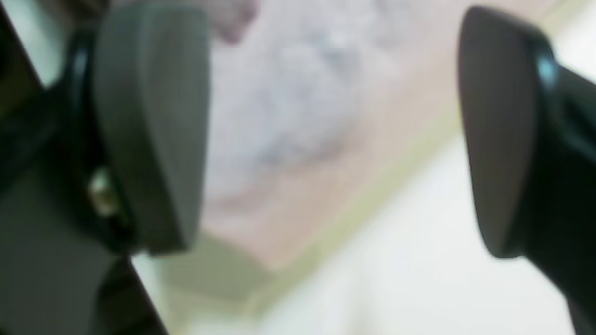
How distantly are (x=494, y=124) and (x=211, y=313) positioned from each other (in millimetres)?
129

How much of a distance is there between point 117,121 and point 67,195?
0.038 ft

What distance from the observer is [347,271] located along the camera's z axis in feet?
0.626

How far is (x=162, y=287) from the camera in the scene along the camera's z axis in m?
0.197

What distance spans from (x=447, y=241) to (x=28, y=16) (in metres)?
0.152

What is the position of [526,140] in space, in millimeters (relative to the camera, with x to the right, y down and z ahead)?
(32, -4, 82)

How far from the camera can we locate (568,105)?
3.09 inches

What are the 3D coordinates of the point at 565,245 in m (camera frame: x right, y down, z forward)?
(0.037, 0.011, 0.082)

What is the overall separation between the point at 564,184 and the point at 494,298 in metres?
0.115

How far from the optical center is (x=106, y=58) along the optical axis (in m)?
0.082

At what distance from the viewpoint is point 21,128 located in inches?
3.14

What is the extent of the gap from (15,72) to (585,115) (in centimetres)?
114.4

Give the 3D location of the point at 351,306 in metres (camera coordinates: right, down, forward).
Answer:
(0.017, 0.042, 0.191)

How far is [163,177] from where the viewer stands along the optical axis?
88 mm

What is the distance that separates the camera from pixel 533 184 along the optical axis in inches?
3.25

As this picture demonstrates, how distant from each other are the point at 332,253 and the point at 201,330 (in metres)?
0.047

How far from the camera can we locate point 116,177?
87mm

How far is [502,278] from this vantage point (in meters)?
0.185
